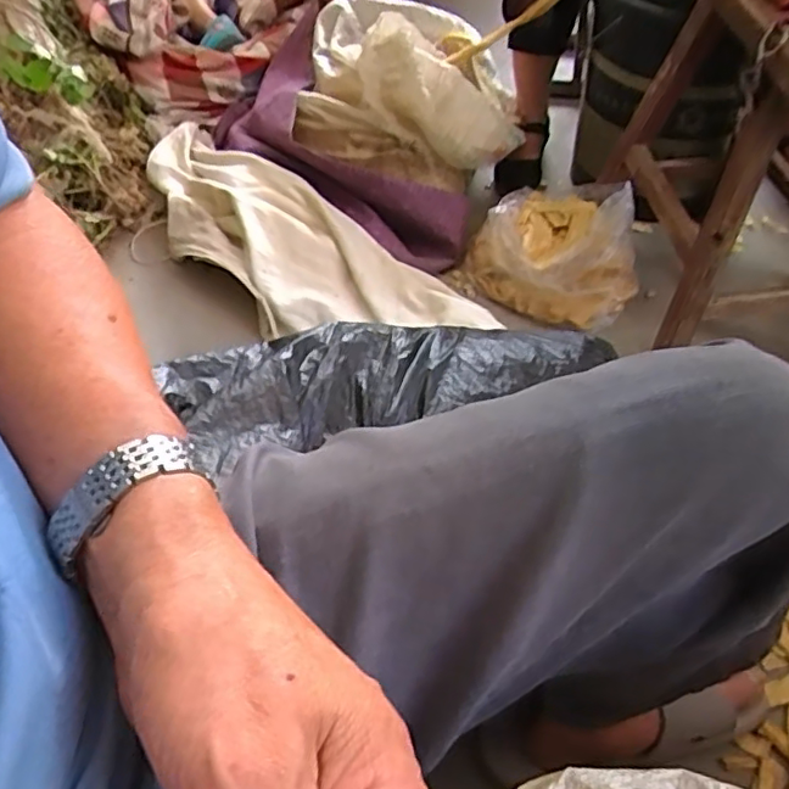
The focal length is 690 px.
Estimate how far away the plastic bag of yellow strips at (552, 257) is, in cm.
106.4
